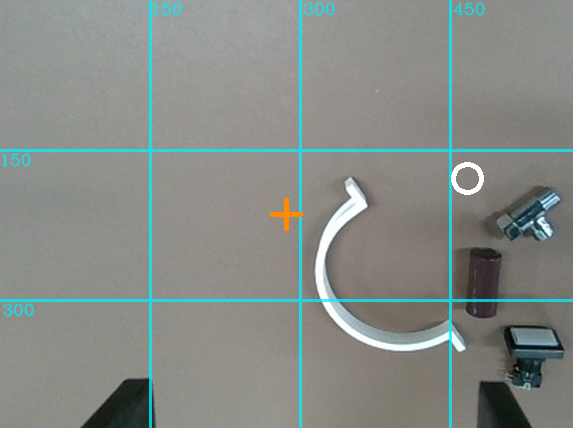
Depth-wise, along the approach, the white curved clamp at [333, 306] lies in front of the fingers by 36.2 cm.
